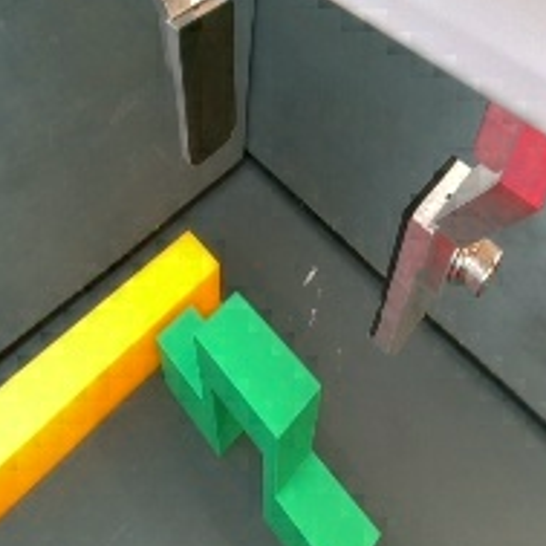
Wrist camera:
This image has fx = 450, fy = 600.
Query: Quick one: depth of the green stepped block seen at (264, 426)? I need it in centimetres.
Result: 20.5
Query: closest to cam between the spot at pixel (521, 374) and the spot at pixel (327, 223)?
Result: spot at pixel (521, 374)
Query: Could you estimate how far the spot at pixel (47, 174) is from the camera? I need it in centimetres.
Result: 30.5
